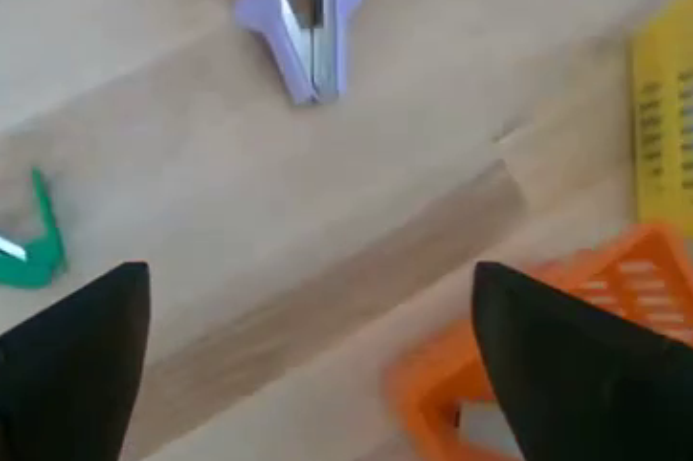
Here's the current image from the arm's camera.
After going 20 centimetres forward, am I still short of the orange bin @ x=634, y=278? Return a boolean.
False

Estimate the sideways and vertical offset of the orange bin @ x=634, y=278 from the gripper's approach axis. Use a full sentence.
The sideways and vertical offset from the gripper's axis to the orange bin @ x=634, y=278 is 12.4 centimetres right and 5.3 centimetres down.

